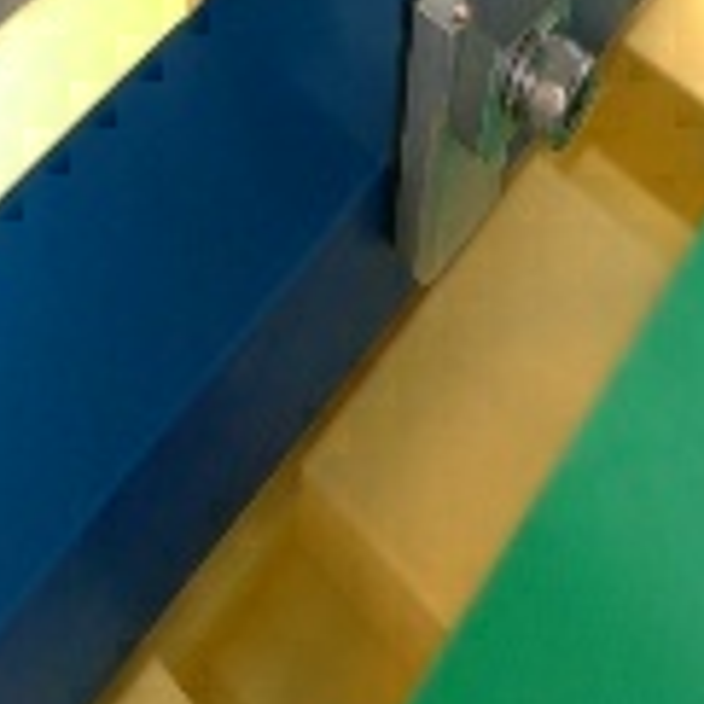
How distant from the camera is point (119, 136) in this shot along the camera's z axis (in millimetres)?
123

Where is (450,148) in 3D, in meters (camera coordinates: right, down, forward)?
(0.012, -0.020, 0.117)

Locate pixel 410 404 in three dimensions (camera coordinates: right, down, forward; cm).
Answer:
(1.0, 0.7, 15.9)

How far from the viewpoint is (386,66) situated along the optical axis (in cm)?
13.0

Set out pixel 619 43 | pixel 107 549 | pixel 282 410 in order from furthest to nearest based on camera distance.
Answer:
pixel 619 43 > pixel 282 410 > pixel 107 549

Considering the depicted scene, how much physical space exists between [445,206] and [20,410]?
0.191ft

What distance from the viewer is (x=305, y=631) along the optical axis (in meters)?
0.167

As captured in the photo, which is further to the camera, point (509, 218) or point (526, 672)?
point (509, 218)

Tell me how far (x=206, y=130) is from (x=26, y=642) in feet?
0.183

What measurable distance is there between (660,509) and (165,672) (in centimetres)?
7.4

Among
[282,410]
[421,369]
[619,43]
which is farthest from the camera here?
[619,43]

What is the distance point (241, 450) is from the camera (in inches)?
4.98

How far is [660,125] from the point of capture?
0.203 m

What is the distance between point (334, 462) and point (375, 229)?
0.037 m

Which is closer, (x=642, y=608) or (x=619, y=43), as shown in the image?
(x=642, y=608)

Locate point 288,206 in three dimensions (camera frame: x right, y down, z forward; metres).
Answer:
(-0.009, -0.014, 0.120)

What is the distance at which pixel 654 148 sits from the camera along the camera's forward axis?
20.7cm

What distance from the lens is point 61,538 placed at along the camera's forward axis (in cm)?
10.1

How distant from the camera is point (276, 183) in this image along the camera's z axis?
12.1 cm

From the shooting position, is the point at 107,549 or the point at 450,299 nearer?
the point at 107,549

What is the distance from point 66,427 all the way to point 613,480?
72 mm

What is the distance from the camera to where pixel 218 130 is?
12.5 cm

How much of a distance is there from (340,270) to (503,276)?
54 mm
